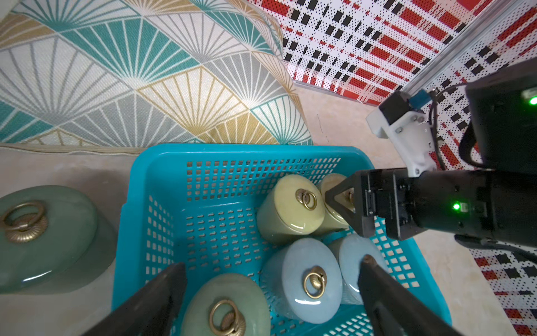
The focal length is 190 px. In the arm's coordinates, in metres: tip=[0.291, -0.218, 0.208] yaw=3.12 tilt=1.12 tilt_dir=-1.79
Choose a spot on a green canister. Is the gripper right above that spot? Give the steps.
Green canister: pixel (227, 305)
Spot straight below the gripper: (228, 289)
Gap right in the image ≈ 0.000 m
Gap up in the image ≈ -0.012 m
Image right, in the arm's axes = (cos(yaw), sin(yaw)) = (cos(3.12), sin(3.12)) = (-1.000, 0.022)
Image up, in the arm's axes = (-sin(yaw), cos(yaw)) = (-0.022, -1.000)
Move = gap right × image right + gap up × image up = 0.000 × (-1.000, 0.022) + (-0.012) × (-0.022, -1.000) = (0.000, 0.012) m
New position = tip + move = (0.291, -0.218) + (0.000, 0.012) = (0.291, -0.206) m
Distance to move = √(0.000² + 0.012²) = 0.012 m
Lined up (within 0.02 m)? 0.012 < 0.02, so yes
